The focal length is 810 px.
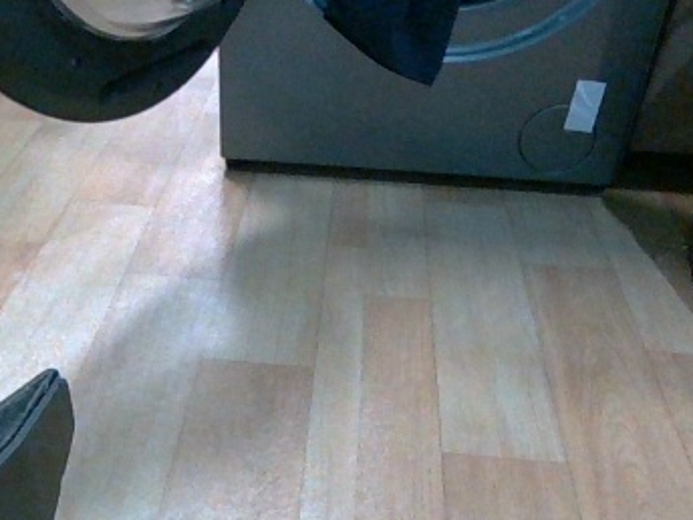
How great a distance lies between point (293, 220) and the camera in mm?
1169

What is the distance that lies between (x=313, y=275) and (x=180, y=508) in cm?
40.2

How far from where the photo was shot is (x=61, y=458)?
0.329ft

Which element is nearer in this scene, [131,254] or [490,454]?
[490,454]

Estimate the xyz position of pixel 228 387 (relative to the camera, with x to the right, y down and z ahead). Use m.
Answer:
(-0.128, 0.138, 0.867)

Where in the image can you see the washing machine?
(478, 105)

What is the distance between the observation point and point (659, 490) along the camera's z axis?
0.796 meters

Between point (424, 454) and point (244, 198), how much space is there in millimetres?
538

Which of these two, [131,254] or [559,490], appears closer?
[559,490]

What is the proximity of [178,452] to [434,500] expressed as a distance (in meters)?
0.251

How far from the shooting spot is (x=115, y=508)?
0.717m

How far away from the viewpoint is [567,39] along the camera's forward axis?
109.6cm

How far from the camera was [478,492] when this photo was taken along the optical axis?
0.772 metres

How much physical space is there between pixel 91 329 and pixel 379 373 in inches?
13.29

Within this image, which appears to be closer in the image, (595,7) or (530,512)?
(530,512)

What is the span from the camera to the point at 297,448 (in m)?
0.803

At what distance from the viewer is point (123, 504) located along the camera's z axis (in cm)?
72.3

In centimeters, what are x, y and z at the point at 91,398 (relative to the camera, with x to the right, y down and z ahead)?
(-26.8, 14.5, 83.4)
